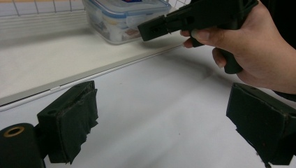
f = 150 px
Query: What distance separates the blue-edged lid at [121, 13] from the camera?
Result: ~20.2 centimetres
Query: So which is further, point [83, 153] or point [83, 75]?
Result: point [83, 75]
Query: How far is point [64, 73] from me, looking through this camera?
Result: ~17.3 centimetres
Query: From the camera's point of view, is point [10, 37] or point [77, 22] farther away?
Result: point [77, 22]
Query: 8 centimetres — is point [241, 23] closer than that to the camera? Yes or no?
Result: no
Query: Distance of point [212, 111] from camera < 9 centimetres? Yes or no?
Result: no
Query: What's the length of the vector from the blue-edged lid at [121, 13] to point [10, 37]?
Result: ~14.5 centimetres
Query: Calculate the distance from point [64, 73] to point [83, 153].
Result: ~9.2 centimetres
